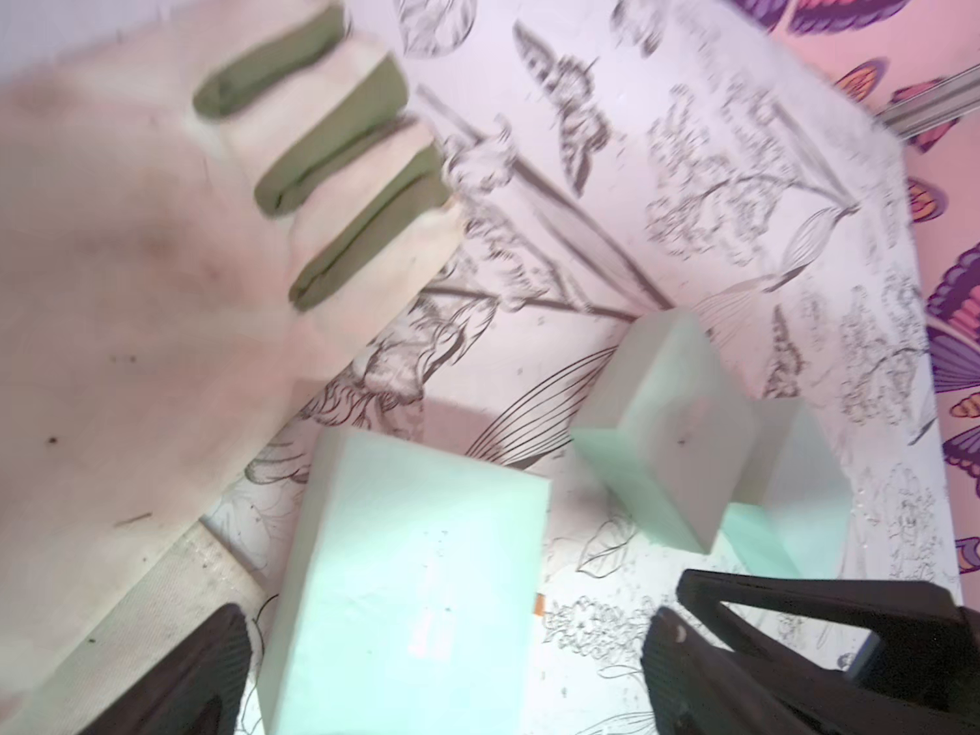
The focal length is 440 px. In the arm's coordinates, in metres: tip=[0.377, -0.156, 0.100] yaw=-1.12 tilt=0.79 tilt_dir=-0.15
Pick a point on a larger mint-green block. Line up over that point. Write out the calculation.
Larger mint-green block: pixel (398, 641)
Going straight down, the gripper lands at: (365, 573)
Offset right in the image ~ 0.013 m
Offset up in the image ~ -0.022 m
Image right, in the arm's axes = (cos(yaw), sin(yaw)) = (cos(-1.12), sin(-1.12)) = (0.436, -0.900)
Image up, in the arm's axes = (-sin(yaw), cos(yaw)) = (0.900, 0.436)
Move = offset right * image right + offset up * image up = 0.013 * (0.436, -0.900) + (-0.022) * (0.900, 0.436) = (-0.014, -0.021) m
Target = tip + move = (0.377, -0.156) + (-0.014, -0.021) = (0.363, -0.177) m
Distance to move = sqrt((-0.014)**2 + (-0.021)**2) = 0.025 m
Already lined up (within 0.02 m)? 0.025 >= 0.02, so no
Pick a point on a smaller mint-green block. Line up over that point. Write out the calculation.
Smaller mint-green block: pixel (784, 525)
Going straight down, the gripper lands at: (365, 573)
Offset right in the image ~ 0.266 m
Offset up in the image ~ -0.004 m
Image right, in the arm's axes = (cos(yaw), sin(yaw)) = (cos(-1.12), sin(-1.12)) = (0.436, -0.900)
Image up, in the arm's axes = (-sin(yaw), cos(yaw)) = (0.900, 0.436)
Move = offset right * image right + offset up * image up = 0.266 * (0.436, -0.900) + (-0.004) * (0.900, 0.436) = (0.112, -0.241) m
Target = tip + move = (0.377, -0.156) + (0.112, -0.241) = (0.489, -0.397) m
Distance to move = sqrt(0.112**2 + (-0.241)**2) = 0.266 m
Already lined up (within 0.02 m)? 0.266 >= 0.02, so no
